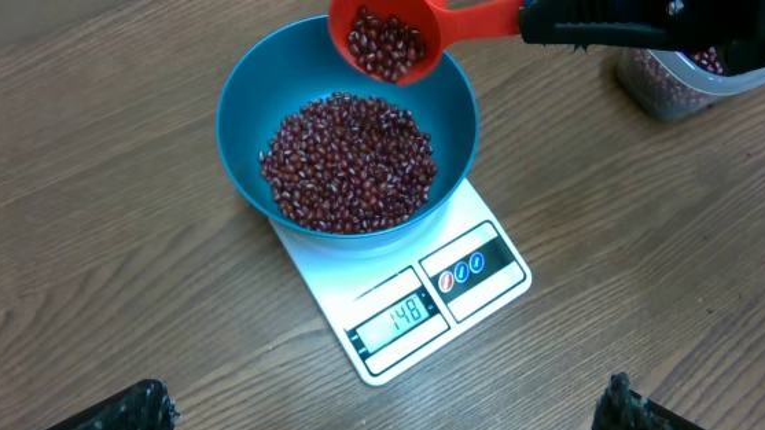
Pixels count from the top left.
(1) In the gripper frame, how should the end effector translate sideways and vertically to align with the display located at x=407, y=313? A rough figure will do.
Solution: 1 centimeter right / 12 centimeters down
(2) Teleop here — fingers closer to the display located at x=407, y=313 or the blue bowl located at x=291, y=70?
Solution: the display
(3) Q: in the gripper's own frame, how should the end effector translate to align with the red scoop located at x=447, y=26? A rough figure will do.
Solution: 3 centimeters right / 7 centimeters up
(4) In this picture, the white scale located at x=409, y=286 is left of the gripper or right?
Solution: right
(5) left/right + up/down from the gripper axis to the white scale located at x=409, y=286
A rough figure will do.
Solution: 2 centimeters right / 10 centimeters down
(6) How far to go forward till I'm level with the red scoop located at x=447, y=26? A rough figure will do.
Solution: 18 centimeters
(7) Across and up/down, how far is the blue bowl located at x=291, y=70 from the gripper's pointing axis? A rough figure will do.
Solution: 7 centimeters left / 5 centimeters up
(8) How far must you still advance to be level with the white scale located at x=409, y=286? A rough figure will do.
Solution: 22 centimeters
